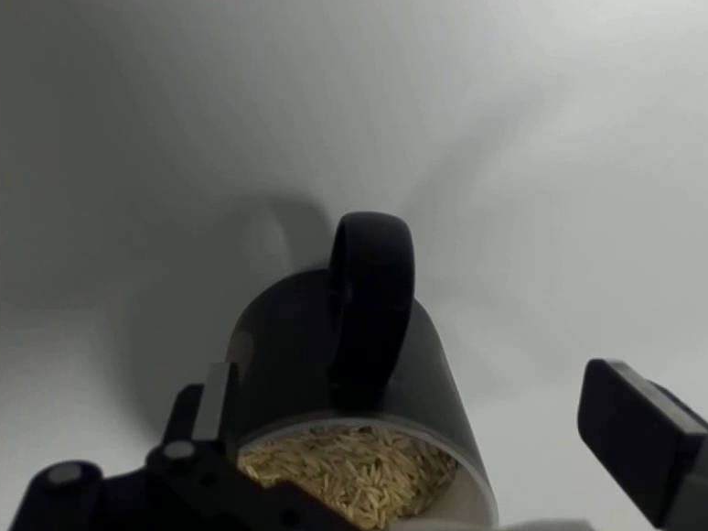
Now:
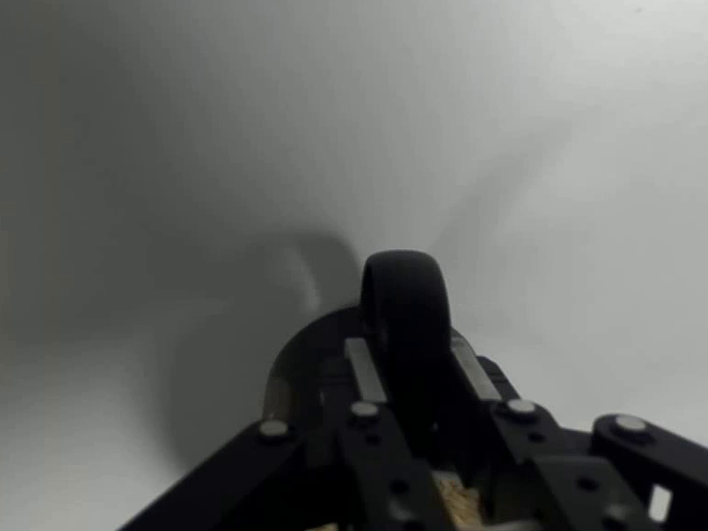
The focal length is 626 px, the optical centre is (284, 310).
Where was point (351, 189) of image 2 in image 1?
[327, 151]
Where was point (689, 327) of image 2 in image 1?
[660, 289]
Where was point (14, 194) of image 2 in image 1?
out of view
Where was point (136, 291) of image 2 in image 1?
[118, 254]
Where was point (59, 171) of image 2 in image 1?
[39, 135]
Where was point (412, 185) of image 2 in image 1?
[386, 148]
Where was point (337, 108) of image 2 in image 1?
[312, 70]
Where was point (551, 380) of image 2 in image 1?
[525, 341]
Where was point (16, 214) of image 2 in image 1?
out of view
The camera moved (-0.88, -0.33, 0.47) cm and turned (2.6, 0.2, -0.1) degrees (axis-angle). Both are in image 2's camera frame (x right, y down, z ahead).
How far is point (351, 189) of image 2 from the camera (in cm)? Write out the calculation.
Match in image 1: (327, 151)
Lens distortion: small
Without the rotation = (327, 151) rotated by (-2.6, -0.2, 0.1) degrees = (325, 181)
Parallax in x = 325 - 351 = -26 px
Pixels from centre = 325 - 284 = 41 px
Depth = (focal length * move right - pixels from centre * move ahead) / parallax = (626 * (-0.88) - 41 * 0.47) / (-26) = (-550.88 - 19.27) / (-26) = -570.15 / (-26) = 21.9 cm
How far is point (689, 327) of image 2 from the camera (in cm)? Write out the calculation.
Match in image 1: (660, 289)
Lens distortion: small
Without the rotation = (660, 289) rotated by (-2.6, -0.2, 0.1) degrees = (657, 318)
Parallax in x = 657 - 689 = -32 px
Pixels from centre = 657 - 284 = 373 px
Depth = (focal length * move right - pixels from centre * move ahead) / parallax = (626 * (-0.88) - 373 * 0.47) / (-32) = (-550.88 - 175.31) / (-32) = -726.19 / (-32) = 22.7 cm
